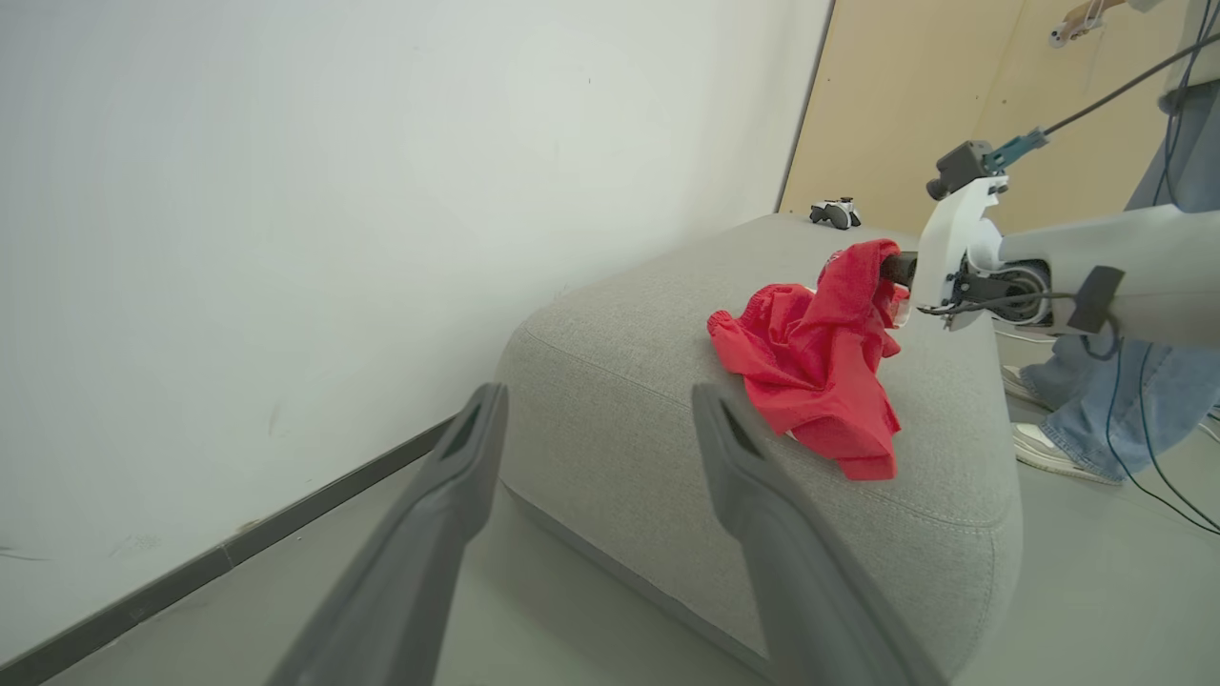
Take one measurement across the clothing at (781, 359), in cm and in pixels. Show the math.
Physical size ~ 13.2 cm
Opposite edges: (721, 359), (880, 359)
Size in pixels = 880 - 721 = 159 px
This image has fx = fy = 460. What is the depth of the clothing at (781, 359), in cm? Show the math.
Distance from the camera = focal length * physical size / size in pixels = 460 * 13.2 / 159 = 38.2 cm
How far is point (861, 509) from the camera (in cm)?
36.7
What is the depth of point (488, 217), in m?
0.760
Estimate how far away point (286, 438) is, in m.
0.602
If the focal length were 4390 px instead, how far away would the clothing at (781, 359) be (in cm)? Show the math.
Distance from the camera = focal length * physical size / size in pixels = 4390 * 13.2 / 159 = 364.5 cm
